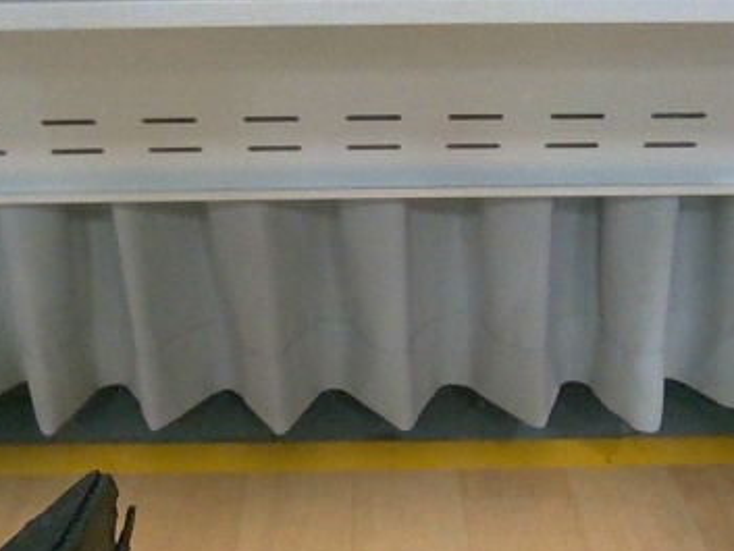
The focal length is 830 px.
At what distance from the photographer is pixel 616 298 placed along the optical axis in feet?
2.858

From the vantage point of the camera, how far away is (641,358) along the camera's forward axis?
0.863m

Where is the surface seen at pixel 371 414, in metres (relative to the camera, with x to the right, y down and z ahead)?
(0.005, 0.168, 0.998)

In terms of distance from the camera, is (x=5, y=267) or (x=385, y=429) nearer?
(x=5, y=267)

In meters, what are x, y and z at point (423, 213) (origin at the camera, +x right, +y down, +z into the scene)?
(0.054, -0.060, 0.809)

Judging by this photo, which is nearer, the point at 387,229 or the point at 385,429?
the point at 387,229

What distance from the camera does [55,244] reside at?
82.1 centimetres

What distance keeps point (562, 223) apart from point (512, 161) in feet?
0.329

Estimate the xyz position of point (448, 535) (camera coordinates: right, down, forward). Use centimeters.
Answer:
(8.2, 26.3, 83.4)

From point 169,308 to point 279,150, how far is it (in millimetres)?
228

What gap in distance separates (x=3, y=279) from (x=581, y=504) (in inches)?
25.66

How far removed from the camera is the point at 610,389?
90.4 centimetres

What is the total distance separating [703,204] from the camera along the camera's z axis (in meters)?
0.817

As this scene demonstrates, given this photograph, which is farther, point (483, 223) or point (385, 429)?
point (385, 429)

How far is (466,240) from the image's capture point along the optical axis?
83.4cm

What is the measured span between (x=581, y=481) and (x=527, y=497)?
6.7 cm

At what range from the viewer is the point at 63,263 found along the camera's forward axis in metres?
0.837

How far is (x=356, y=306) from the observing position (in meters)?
0.877

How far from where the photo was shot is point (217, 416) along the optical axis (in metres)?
0.998

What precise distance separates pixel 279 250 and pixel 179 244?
101 millimetres

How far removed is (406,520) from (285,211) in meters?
0.342
